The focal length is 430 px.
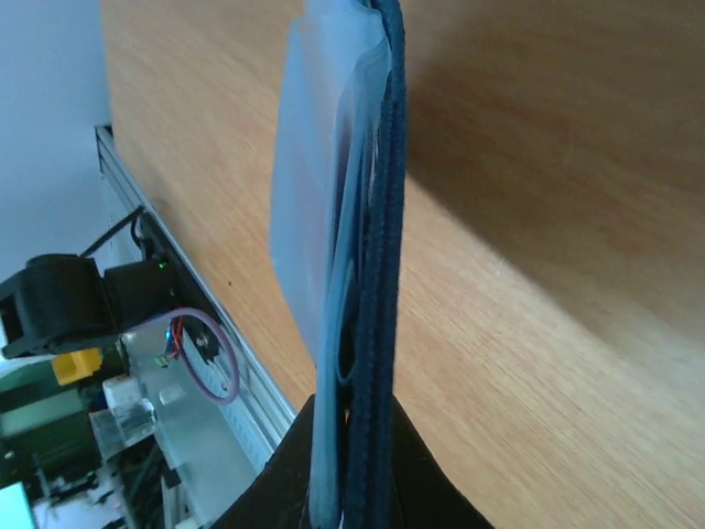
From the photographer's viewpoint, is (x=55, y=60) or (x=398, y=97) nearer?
(x=398, y=97)

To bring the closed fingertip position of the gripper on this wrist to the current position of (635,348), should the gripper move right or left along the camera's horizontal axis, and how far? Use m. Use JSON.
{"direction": "right", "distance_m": 0.084}

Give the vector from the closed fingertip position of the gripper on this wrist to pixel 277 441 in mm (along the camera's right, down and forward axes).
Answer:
(-62, 118, 269)

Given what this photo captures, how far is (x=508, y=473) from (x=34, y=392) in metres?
3.852

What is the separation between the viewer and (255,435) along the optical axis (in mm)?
396

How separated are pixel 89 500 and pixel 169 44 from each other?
3.400 meters

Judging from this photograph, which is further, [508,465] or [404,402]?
[404,402]

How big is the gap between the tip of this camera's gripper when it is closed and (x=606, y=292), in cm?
8.7

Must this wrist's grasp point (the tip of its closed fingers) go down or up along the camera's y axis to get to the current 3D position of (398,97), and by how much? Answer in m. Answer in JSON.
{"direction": "up", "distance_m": 0.064}

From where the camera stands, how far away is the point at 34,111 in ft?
1.839

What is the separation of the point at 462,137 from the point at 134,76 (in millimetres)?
404

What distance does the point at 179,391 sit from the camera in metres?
0.600

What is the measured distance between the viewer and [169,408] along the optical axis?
2.237 feet

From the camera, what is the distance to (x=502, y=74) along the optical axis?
138mm

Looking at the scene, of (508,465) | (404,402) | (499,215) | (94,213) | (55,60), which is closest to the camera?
(499,215)

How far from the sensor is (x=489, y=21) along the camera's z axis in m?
0.137

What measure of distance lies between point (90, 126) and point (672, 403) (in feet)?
2.340

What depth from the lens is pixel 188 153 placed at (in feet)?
1.207

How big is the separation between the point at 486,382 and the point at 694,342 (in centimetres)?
7.5

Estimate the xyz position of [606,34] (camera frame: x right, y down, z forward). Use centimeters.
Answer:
(6.8, -6.0, 11.3)

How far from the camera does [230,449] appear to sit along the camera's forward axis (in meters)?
0.470

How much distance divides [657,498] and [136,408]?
83.2 centimetres

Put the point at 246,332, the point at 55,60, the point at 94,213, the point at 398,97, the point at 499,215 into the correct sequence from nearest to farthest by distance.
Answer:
the point at 398,97 < the point at 499,215 < the point at 246,332 < the point at 55,60 < the point at 94,213

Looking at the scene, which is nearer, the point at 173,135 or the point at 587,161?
the point at 587,161

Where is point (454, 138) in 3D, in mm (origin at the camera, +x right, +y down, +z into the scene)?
(38, -45, 158)

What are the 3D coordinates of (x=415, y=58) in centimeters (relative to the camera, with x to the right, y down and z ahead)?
(2.5, -7.6, 16.3)

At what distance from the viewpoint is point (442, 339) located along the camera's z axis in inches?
7.37
